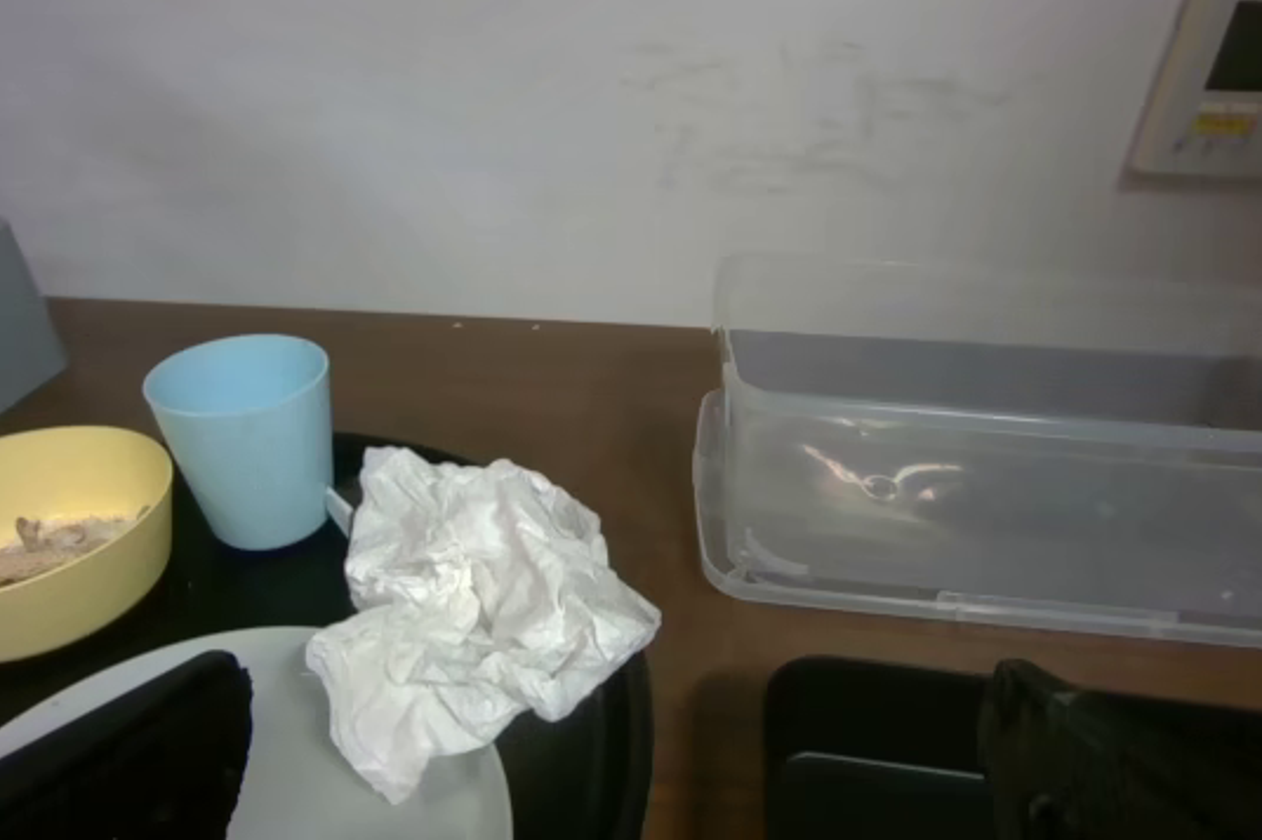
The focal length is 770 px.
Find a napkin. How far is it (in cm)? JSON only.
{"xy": [500, 624], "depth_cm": 27.0}
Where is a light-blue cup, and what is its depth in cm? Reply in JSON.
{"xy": [236, 391], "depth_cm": 37.3}
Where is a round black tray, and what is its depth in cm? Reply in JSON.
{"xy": [578, 761], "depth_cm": 26.5}
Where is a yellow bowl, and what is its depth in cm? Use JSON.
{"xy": [90, 471], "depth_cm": 36.4}
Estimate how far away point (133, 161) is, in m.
0.585
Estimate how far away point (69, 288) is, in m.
0.643
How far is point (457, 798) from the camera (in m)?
0.246
